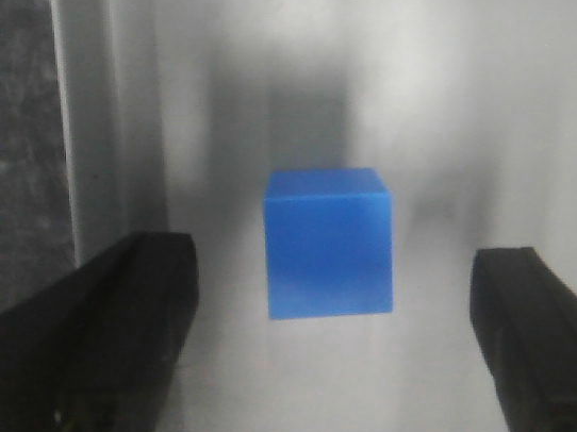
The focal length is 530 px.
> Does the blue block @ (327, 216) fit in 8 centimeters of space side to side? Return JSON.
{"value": true}
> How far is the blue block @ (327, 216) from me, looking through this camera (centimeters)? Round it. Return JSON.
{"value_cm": 14}
